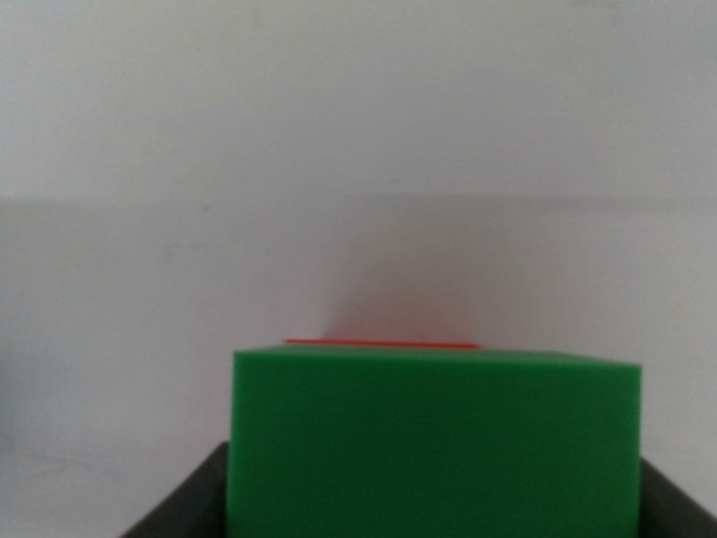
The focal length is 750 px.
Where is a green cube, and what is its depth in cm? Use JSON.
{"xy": [435, 461], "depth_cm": 9.6}
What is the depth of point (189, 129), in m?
0.25
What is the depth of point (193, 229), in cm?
24.6
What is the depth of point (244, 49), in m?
0.25
